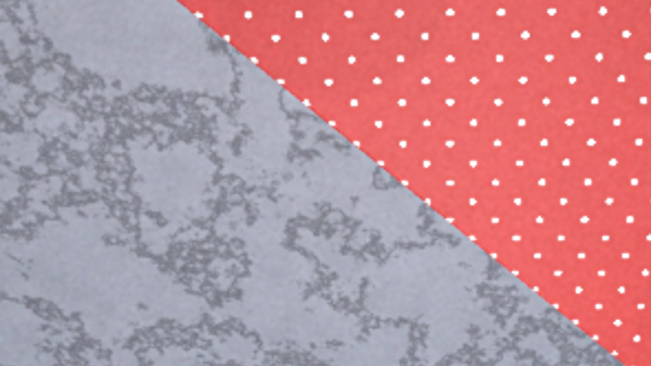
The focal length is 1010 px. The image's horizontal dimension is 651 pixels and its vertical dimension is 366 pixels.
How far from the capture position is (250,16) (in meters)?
0.399

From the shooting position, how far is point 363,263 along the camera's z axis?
149.6 cm

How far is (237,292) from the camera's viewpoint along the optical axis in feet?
5.072

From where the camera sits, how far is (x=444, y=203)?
17.26 inches

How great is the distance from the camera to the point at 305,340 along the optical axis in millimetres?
1588

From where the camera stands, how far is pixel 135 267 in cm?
153.7
